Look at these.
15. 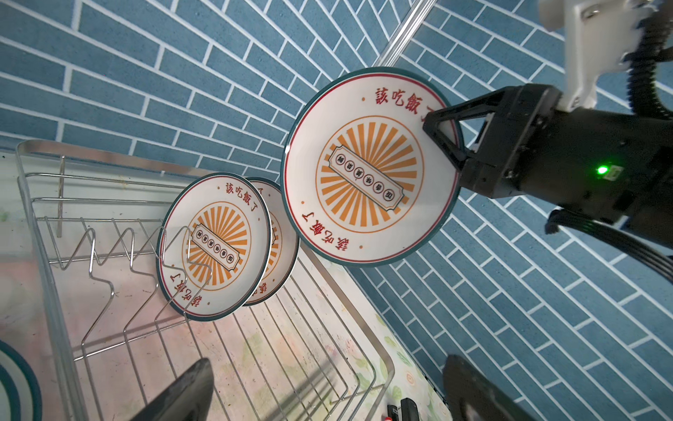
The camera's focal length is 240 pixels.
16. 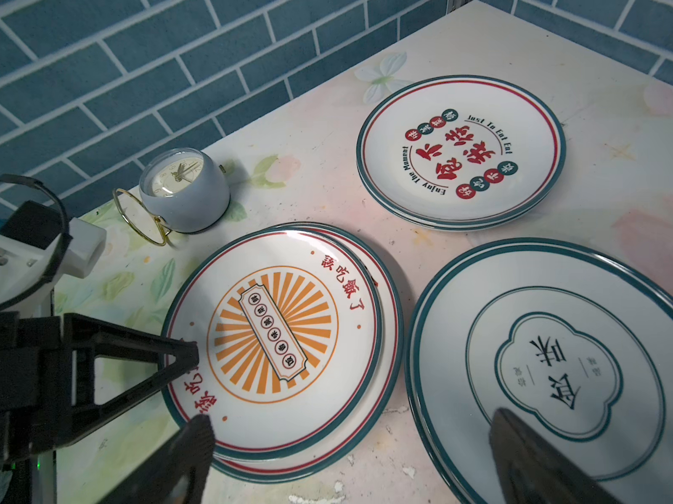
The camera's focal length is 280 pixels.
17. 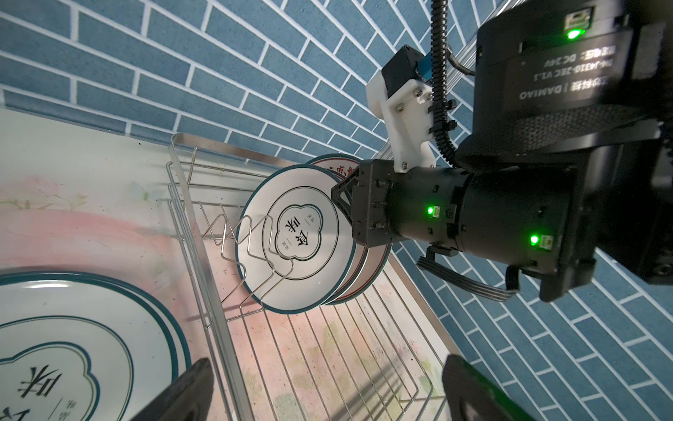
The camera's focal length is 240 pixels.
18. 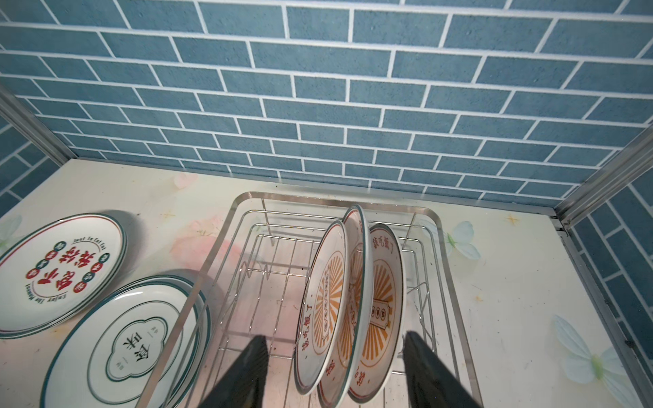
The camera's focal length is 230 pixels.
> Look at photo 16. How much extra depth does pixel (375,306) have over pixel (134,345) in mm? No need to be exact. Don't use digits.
forty-five millimetres
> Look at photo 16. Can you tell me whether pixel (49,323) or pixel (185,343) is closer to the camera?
pixel (49,323)
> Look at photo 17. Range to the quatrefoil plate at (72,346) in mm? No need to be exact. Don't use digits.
one hundred eighty-eight millimetres
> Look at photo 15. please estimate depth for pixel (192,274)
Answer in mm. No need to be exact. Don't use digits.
three hundred twenty-three millimetres
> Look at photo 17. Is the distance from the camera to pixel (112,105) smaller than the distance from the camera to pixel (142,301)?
no
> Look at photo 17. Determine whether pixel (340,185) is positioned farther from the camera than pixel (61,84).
no
